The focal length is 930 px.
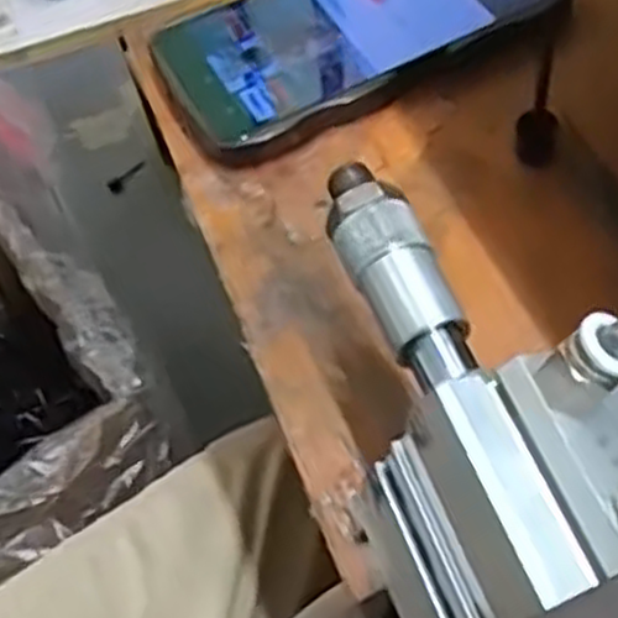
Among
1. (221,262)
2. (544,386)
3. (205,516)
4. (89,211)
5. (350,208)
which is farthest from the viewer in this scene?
(89,211)

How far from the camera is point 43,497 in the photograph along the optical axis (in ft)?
1.906

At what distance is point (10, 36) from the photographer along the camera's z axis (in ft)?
1.362

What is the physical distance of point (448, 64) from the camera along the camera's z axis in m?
0.366

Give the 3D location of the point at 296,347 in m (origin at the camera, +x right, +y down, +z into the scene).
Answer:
(-0.004, 0.013, 0.315)

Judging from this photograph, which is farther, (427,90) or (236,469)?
(236,469)

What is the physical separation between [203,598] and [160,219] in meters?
0.920

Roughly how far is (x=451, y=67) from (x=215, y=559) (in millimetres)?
250

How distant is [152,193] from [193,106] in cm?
94.8

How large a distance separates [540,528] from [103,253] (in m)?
1.168

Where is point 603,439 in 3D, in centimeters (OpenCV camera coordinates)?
(6.2, 2.7, 19.3)

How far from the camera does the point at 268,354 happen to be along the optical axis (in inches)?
12.44

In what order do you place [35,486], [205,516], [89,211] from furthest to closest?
[89,211], [35,486], [205,516]

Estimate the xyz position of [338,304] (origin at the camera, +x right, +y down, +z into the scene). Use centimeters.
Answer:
(1.0, -0.1, 32.0)

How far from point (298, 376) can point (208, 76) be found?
137 millimetres

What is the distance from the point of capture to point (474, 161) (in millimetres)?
353

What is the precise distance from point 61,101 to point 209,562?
0.970 m

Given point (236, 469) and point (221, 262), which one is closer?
point (221, 262)

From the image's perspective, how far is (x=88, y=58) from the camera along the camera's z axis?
4.154 ft

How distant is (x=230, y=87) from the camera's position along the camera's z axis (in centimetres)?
36.3

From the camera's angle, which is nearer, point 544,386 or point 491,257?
point 544,386

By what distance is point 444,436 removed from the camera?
0.199m

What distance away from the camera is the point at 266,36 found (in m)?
0.376
